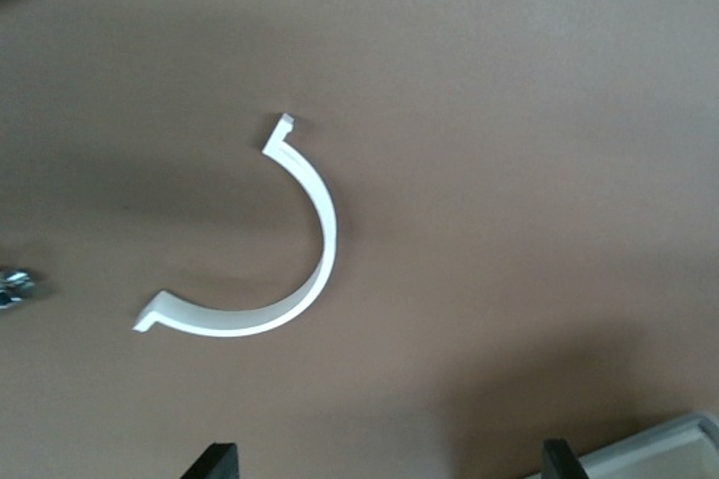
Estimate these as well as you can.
how far r the fingers from the curved strip
Answer in millimetres.
=> 285 millimetres
